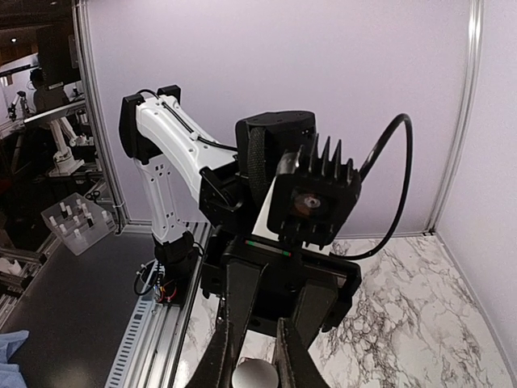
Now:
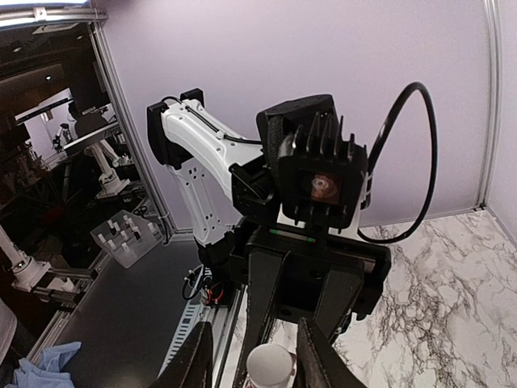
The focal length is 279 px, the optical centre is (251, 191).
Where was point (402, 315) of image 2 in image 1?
[350, 328]
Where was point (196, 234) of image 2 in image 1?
[155, 230]
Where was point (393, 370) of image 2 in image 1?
[340, 378]
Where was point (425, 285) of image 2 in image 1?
[372, 301]
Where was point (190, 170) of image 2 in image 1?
[157, 166]
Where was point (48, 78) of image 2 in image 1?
[14, 41]
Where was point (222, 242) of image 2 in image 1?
[180, 242]
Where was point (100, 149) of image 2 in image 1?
[59, 126]
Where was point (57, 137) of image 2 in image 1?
[13, 105]
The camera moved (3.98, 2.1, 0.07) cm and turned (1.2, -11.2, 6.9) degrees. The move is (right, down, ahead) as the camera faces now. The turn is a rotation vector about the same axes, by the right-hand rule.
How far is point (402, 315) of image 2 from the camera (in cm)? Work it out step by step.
Same point in image 1: (350, 328)
Lens distortion: too large to triangulate
Depth by eye: about 45.6 cm
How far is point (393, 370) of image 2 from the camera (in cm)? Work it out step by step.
Same point in image 1: (340, 378)
Lens distortion: too large to triangulate
Depth by eye: about 36.7 cm
